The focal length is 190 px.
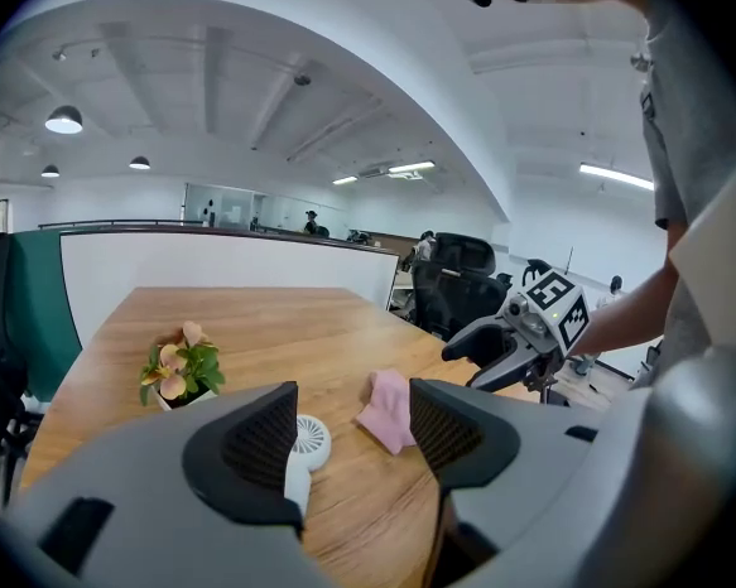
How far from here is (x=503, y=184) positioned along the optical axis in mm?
2566

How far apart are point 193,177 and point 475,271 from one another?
262.30 inches

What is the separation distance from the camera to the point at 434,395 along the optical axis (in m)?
0.075

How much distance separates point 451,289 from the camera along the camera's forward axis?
941mm

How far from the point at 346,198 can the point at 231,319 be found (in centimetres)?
602.8

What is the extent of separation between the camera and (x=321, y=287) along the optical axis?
101.9 cm

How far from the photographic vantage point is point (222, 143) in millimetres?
3609

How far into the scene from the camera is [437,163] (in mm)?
3643

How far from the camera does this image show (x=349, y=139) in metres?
3.687

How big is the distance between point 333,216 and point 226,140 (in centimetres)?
399.7

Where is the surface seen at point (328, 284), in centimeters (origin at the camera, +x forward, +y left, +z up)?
(104.4, 21.8, 5.3)

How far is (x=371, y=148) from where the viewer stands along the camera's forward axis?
157.25 inches

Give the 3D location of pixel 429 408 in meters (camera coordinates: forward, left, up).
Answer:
(0.076, -0.028, -0.050)

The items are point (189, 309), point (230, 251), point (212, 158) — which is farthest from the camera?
point (212, 158)

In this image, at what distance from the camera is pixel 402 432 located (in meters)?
0.265

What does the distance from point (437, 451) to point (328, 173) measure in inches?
270.74

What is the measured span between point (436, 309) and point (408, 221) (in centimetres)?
445.7

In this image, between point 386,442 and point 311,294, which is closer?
point 386,442

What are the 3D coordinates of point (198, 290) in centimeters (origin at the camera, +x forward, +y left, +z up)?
(57.7, 65.0, 0.9)

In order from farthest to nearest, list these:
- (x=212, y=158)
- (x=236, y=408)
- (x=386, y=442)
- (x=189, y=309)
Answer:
(x=212, y=158), (x=189, y=309), (x=386, y=442), (x=236, y=408)

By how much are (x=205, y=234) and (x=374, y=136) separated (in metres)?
4.379

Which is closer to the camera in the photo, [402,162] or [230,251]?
[230,251]

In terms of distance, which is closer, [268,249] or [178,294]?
[178,294]
